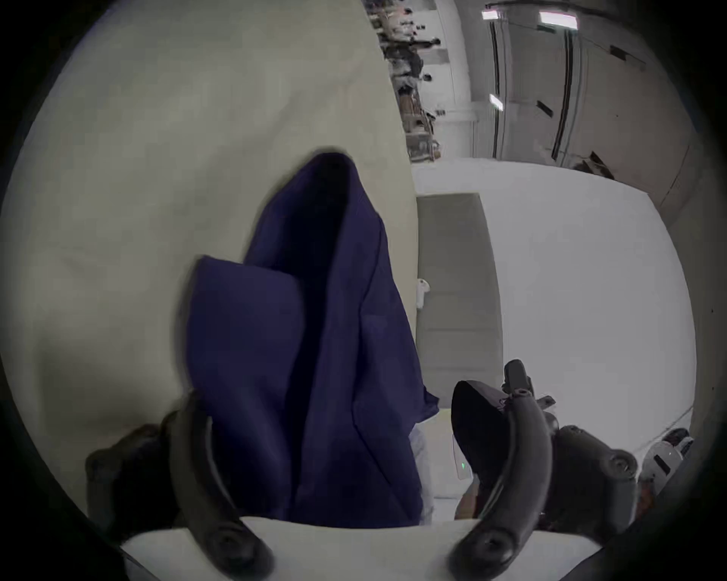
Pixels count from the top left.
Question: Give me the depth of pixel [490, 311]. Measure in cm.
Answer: 82.1cm

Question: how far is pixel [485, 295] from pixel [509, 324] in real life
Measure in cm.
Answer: 18.2cm

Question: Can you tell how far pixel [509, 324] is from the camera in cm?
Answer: 82.6cm

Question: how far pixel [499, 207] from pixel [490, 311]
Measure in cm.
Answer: 70.4cm

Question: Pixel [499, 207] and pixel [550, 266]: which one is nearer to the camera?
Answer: Pixel [550, 266]

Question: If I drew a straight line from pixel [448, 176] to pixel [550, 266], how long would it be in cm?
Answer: 89.7cm

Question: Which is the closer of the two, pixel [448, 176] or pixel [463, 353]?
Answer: Pixel [463, 353]

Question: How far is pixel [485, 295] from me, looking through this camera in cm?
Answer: 85.2cm

